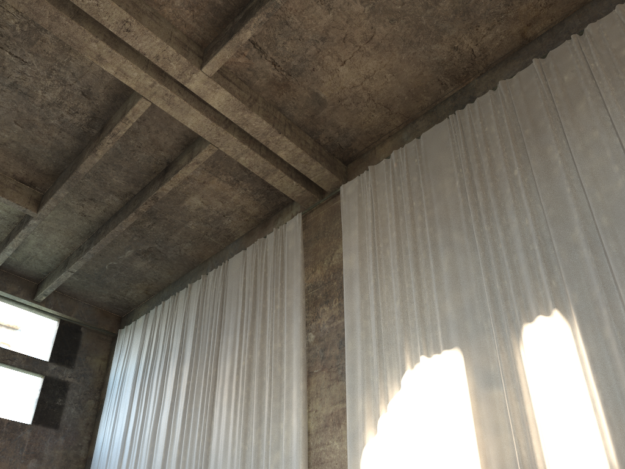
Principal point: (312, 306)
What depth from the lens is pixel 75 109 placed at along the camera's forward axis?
994cm

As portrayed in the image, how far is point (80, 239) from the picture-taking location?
13.3 meters

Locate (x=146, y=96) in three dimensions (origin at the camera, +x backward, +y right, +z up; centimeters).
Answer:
(-905, -281, 356)

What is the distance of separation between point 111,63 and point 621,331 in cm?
821

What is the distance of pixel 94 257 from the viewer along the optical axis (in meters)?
13.9

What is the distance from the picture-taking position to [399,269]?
866cm

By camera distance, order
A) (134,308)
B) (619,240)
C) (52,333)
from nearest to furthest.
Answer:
(619,240)
(134,308)
(52,333)

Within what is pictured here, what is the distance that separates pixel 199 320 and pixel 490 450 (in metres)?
7.98

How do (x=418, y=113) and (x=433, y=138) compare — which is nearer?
(x=433, y=138)

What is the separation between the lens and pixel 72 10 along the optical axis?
8.00m

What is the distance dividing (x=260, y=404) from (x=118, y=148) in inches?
230

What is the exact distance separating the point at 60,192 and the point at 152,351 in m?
4.62

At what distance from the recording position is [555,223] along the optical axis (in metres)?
6.99

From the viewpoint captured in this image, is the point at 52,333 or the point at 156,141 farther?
the point at 52,333

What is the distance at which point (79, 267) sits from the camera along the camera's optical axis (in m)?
13.4

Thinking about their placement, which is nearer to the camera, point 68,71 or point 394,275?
point 394,275

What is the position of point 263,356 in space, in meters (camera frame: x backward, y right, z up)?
(-10.43, -0.96, -0.97)

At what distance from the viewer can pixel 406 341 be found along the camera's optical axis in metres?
8.03

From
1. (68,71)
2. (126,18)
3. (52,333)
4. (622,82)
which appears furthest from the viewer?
(52,333)

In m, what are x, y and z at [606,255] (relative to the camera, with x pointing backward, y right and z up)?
(-6.43, 3.53, 0.62)

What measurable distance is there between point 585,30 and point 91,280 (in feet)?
41.8

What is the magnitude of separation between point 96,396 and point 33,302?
10.2 feet

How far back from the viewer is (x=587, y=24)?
8094mm
